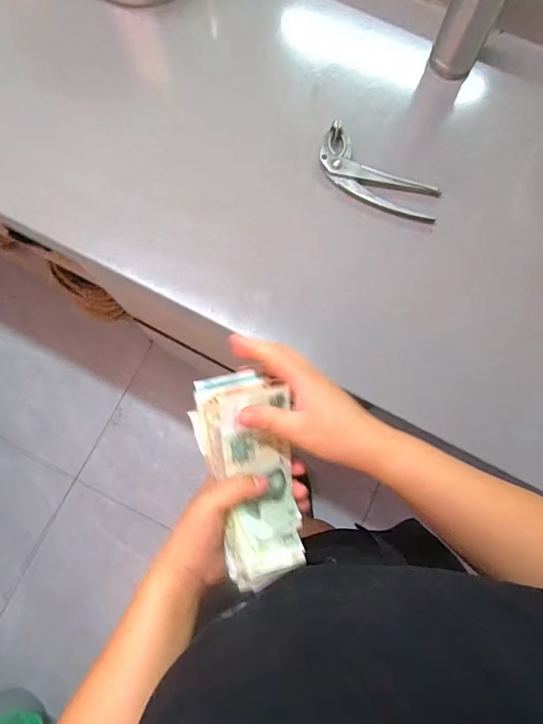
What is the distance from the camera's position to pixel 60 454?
1.214m

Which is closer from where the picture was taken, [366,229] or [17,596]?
[366,229]

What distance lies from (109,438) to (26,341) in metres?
0.385

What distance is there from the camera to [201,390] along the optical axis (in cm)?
36.6

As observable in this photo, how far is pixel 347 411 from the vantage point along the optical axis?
1.128ft

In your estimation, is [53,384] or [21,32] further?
[53,384]

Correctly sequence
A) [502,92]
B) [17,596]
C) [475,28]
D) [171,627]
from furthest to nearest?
[17,596]
[502,92]
[475,28]
[171,627]

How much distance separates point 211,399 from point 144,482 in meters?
0.952

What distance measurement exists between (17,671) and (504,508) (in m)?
1.326

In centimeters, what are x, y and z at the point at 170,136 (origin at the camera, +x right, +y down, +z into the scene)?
(-14.4, -32.1, 61.7)

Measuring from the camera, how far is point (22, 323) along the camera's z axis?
4.126ft

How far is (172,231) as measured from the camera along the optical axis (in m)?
0.541

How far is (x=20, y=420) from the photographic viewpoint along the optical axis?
125.0 centimetres

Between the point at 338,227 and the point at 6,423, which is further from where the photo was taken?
the point at 6,423

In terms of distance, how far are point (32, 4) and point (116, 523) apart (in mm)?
1144

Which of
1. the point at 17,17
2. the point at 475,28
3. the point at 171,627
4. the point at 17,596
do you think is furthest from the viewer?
the point at 17,596

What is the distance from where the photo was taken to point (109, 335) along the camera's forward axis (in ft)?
4.103

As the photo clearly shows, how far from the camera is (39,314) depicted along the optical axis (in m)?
1.238

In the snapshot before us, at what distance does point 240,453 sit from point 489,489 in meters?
0.194

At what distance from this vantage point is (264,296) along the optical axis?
20.65 inches

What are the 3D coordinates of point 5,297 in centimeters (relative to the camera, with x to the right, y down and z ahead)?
(-76.6, -18.6, 124.8)

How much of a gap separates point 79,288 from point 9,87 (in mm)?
381

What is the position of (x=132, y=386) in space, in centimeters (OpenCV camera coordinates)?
(-39.0, 6.8, 121.6)
